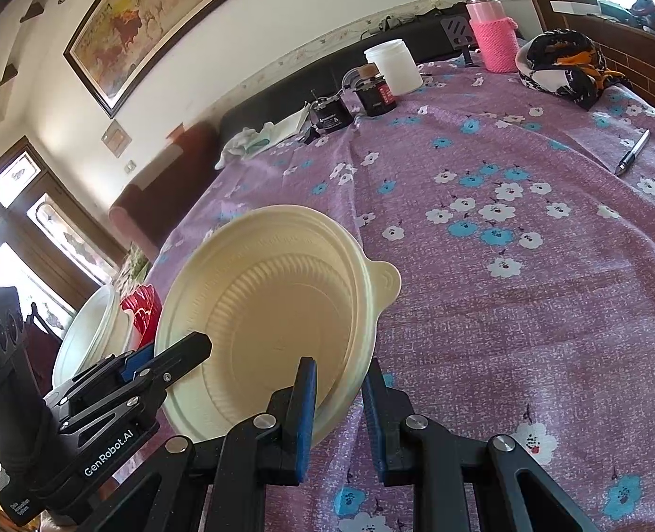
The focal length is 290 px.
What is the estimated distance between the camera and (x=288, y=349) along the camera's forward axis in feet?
0.556

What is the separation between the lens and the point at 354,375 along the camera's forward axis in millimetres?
102

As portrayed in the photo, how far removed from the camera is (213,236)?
7.21 inches

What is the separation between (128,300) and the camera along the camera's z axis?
0.322m

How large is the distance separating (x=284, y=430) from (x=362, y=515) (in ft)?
0.271

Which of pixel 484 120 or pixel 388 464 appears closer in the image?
pixel 388 464

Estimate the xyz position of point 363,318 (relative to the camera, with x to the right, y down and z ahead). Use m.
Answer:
(0.014, 0.021, 0.112)

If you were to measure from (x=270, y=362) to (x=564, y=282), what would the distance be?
187 mm

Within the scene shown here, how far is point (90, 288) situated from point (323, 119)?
3287 mm

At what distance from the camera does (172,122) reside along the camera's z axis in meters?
1.828

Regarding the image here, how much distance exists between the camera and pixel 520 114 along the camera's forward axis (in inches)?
10.10

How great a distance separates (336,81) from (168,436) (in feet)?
5.401

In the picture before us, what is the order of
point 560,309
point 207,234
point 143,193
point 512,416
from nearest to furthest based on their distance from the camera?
point 512,416 → point 560,309 → point 207,234 → point 143,193

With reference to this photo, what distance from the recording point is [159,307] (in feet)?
0.949

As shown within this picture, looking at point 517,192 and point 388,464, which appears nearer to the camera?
point 388,464

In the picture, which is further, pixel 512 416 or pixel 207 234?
pixel 207 234

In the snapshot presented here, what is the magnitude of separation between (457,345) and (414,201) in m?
0.141

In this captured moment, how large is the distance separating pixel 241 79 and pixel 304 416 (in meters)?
2.065

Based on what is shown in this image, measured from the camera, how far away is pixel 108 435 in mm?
77

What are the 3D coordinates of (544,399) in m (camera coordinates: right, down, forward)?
(0.101, 0.060, 0.096)

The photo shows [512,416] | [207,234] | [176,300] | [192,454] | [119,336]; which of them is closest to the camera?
[192,454]

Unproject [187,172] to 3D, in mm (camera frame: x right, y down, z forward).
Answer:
(-851, -584, 1553)

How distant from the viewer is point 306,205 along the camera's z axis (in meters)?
0.336
